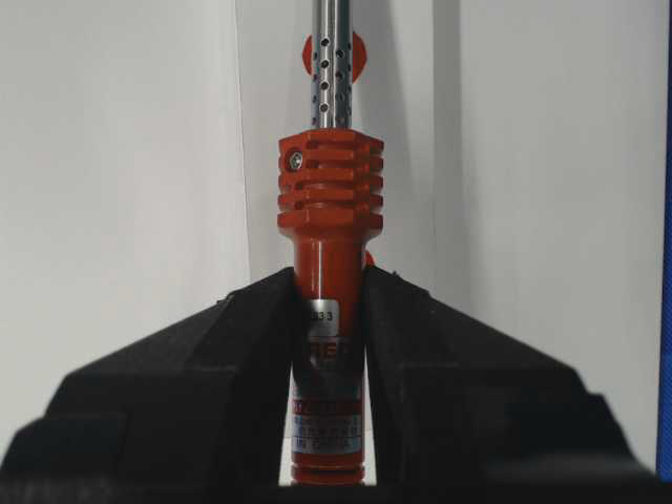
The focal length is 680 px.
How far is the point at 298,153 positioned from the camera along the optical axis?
15.4 centimetres

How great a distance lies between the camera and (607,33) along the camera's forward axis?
213mm

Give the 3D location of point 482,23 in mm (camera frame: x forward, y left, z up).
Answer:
(208, -46, 73)

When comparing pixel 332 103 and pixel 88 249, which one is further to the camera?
pixel 88 249

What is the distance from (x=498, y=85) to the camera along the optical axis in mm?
211

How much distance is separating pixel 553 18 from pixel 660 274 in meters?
0.092

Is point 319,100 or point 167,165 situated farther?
point 167,165

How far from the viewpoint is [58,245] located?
0.669 feet

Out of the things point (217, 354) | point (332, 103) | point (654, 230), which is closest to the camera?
point (217, 354)

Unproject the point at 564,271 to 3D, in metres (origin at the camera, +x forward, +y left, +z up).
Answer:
(0.224, -0.076, -0.003)

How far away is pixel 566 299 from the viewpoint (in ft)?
0.739

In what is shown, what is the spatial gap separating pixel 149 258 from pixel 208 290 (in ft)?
0.066

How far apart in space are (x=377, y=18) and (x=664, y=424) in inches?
7.13

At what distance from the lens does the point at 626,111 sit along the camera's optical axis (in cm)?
21.8

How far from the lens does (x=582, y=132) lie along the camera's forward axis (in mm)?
217

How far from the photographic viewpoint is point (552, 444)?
6.9 centimetres

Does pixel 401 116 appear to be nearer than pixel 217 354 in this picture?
No

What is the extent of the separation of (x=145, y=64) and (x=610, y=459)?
6.80 inches

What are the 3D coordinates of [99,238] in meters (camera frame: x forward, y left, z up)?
(0.205, 0.070, 0.007)

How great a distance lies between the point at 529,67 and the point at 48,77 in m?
0.144

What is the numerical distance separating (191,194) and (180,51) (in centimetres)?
4.2

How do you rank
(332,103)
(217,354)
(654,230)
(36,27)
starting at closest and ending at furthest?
(217,354)
(332,103)
(36,27)
(654,230)

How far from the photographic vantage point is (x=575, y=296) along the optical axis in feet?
0.740
